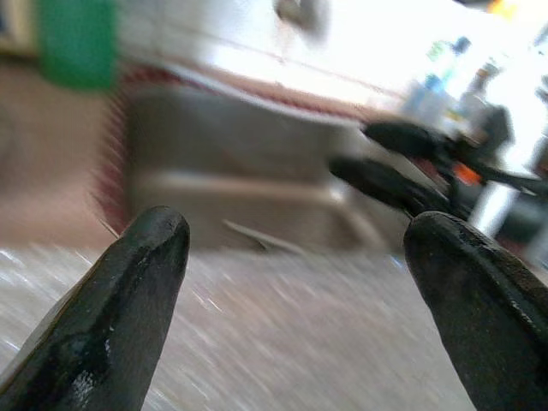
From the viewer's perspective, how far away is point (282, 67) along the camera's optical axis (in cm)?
52.8

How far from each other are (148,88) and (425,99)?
40.1 cm

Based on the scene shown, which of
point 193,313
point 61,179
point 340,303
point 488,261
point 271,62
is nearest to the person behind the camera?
point 488,261

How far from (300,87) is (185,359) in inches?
19.98

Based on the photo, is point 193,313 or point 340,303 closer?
point 193,313

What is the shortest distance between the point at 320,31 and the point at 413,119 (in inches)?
7.83

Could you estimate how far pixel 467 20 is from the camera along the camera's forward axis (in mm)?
553

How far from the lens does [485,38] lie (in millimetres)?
525

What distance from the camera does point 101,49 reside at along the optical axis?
0.29 m

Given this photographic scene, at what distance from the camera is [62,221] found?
6.88 inches

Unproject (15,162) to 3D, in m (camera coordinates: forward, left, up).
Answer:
(0.199, 0.149, 0.026)

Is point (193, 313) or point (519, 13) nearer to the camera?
point (193, 313)

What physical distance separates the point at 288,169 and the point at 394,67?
26.5cm

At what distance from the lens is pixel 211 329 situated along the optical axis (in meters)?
0.13

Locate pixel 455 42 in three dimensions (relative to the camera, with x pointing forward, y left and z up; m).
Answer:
(0.466, -0.250, 0.225)

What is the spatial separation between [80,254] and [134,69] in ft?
1.02

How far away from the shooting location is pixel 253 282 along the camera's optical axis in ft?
0.51

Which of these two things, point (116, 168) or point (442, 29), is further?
point (442, 29)

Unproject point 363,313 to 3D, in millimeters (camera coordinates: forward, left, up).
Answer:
(163, -43, -51)

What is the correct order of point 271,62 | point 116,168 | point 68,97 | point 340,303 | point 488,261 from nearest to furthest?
point 488,261, point 340,303, point 116,168, point 68,97, point 271,62

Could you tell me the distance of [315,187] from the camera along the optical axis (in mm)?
576

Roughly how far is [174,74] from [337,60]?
27.2 centimetres

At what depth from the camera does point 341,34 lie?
524mm
